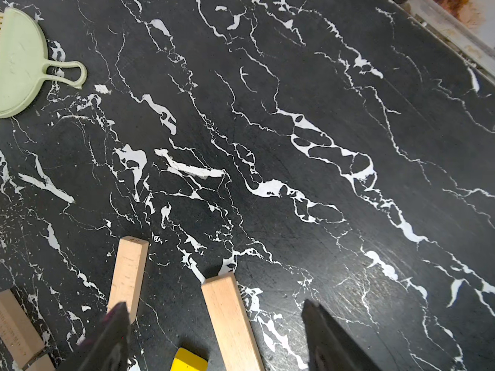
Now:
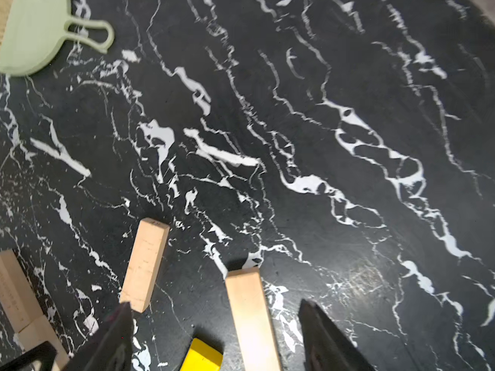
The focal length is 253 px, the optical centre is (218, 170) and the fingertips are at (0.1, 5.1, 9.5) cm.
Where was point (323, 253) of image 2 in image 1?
[291, 252]
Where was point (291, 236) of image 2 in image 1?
[260, 239]
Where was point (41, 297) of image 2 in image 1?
[36, 323]
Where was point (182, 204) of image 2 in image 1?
[158, 220]
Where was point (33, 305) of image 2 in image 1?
[31, 335]
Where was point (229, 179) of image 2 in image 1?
[199, 191]
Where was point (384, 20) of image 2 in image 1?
[323, 32]
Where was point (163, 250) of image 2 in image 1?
[144, 265]
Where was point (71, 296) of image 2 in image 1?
[64, 319]
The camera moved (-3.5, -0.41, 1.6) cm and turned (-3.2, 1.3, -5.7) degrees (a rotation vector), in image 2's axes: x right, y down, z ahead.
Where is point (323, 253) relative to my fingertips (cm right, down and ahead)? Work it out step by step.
Match in image 1: (291, 252)
Lens distortion: small
With the camera's turn undone = (291, 252) rotated by (3.2, -1.3, 5.7) degrees = (276, 243)
Disparity in x = 276 − 323 = -47 px
Pixels from centre = 276 − 218 = 58 px
Depth = (focal length × move right − pixels from centre × move ahead) / disparity = (253 × (-3.5) − 58 × 1.6) / (-47) = (-885.5 − 92.8) / (-47) = -978.3 / (-47) = 20.8 cm
Right of the camera ≈ 8.6 cm
Down from the camera ≈ 6.4 cm
Offset = (right, down, depth) − fingertips = (8.6, 6.4, 20.8) − (0.1, 5.1, 9.5) = (8.5, 1.3, 11.3) cm
Between the fingers? no
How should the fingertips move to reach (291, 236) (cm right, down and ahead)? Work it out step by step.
Match in image 1: (260, 239)
Lens distortion: small
With the camera's turn undone = (260, 239) rotated by (3.2, -1.3, 5.7) degrees = (247, 227)
Disparity in x = 247 − 291 = -44 px
Pixels from centre = 247 − 218 = 29 px
Depth = (focal length × move right − pixels from centre × move ahead) / disparity = (253 × (-3.5) − 29 × 1.6) / (-44) = (-885.5 − 46.4) / (-44) = -931.9 / (-44) = 21.2 cm
Right of the camera ≈ 6.1 cm
Down from the camera ≈ 5.1 cm
Offset = (right, down, depth) − fingertips = (6.1, 5.1, 21.2) − (0.1, 5.1, 9.5) = (6.0, 0.0, 11.7) cm
Between the fingers? no
